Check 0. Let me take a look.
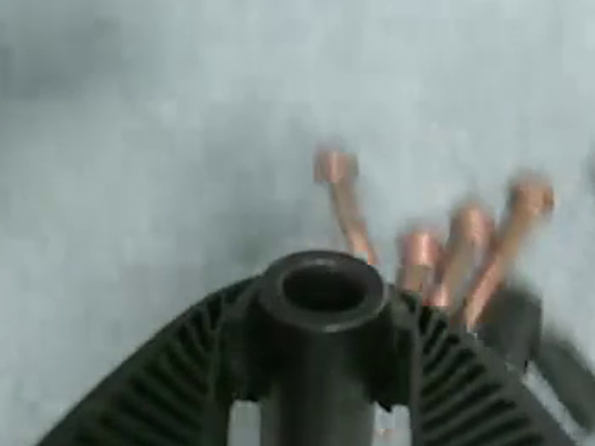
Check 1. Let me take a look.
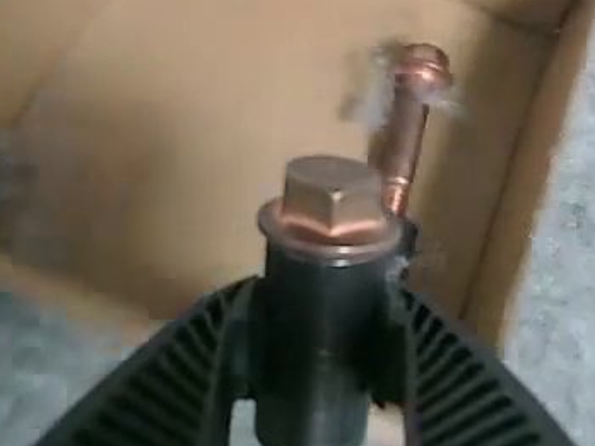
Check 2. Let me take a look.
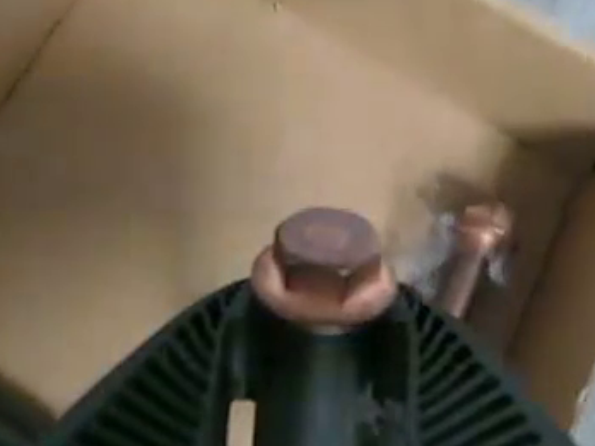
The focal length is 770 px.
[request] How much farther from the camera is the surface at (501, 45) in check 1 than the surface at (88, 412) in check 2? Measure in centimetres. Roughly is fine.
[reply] 16
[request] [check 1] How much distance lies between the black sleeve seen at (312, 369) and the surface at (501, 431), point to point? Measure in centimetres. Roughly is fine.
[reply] 3
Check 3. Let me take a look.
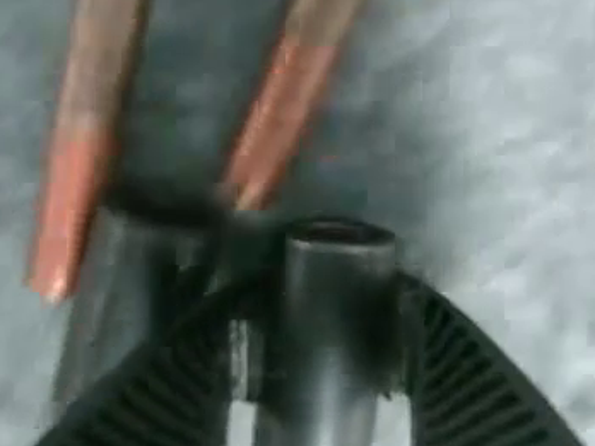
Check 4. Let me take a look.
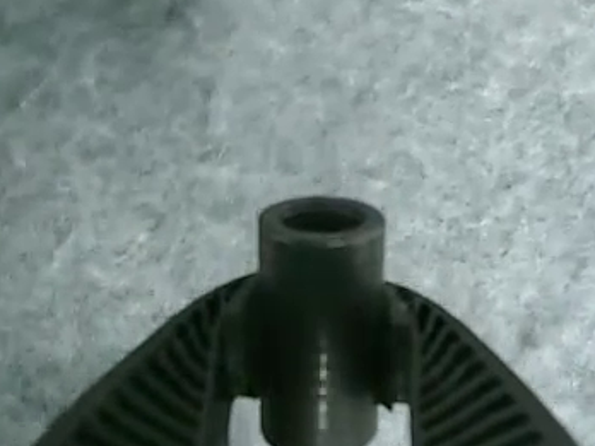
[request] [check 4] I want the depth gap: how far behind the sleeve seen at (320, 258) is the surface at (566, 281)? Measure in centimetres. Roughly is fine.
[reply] 14
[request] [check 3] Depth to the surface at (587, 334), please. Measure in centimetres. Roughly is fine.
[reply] 11
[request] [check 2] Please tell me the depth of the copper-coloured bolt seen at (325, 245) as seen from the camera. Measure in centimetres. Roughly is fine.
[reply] 11
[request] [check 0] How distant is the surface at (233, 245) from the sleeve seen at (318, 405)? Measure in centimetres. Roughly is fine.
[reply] 21
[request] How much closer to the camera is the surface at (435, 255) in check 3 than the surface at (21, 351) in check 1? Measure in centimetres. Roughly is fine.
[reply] 11
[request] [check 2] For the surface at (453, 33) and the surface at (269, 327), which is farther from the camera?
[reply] surface at (453, 33)
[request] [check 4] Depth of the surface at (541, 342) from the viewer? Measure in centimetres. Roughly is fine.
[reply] 25
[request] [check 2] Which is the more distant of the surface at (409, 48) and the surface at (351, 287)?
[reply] surface at (409, 48)
